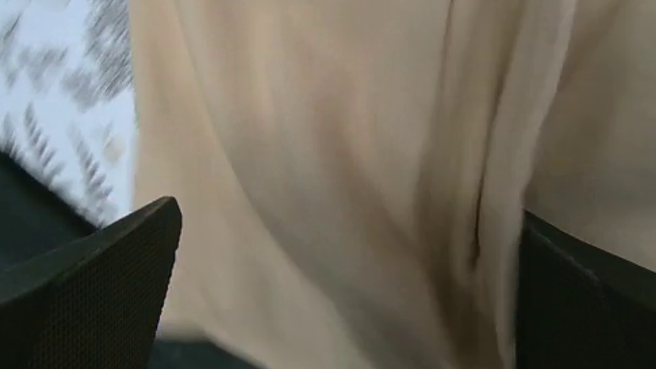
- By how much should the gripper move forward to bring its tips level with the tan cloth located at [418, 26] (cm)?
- Around 3 cm to go.
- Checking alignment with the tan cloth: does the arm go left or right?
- Right, I think.
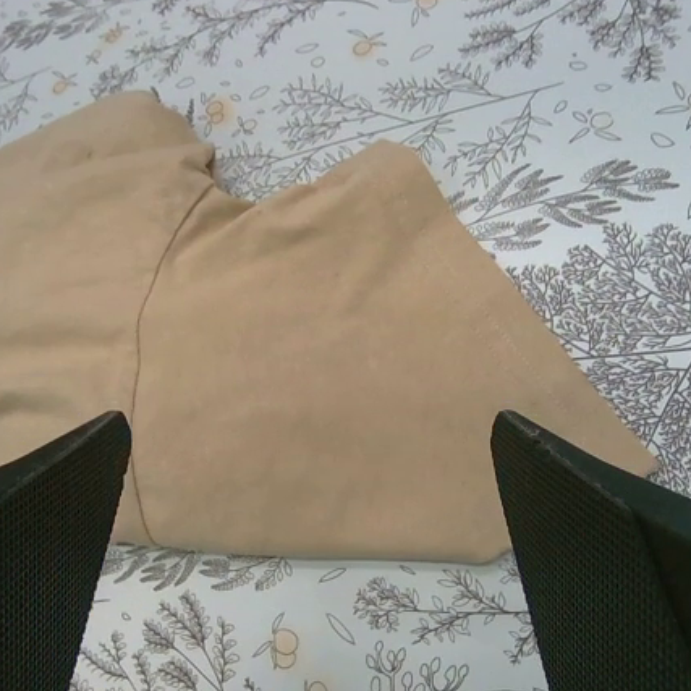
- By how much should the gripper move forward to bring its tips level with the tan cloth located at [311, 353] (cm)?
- Around 8 cm to go.
